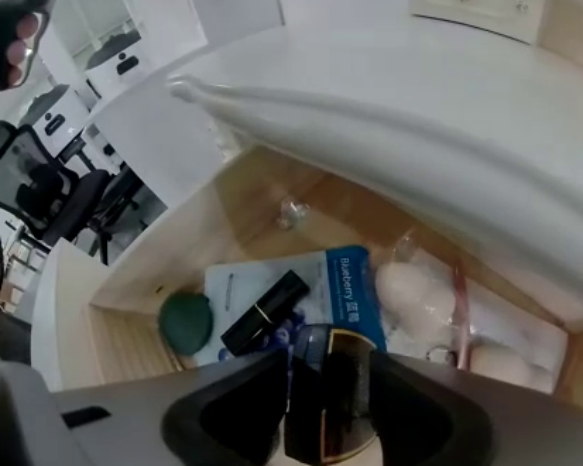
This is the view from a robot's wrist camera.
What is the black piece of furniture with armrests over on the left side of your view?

It is a black office chair.

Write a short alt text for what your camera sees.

Gripper over an open drawer of small personal items

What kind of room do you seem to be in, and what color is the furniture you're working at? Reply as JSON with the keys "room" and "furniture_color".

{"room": "office or lab", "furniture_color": "white"}

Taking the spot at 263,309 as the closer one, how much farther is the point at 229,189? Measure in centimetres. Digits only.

2.4

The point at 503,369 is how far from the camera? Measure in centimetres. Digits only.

8.0

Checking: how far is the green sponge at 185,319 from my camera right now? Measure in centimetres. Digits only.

16.4

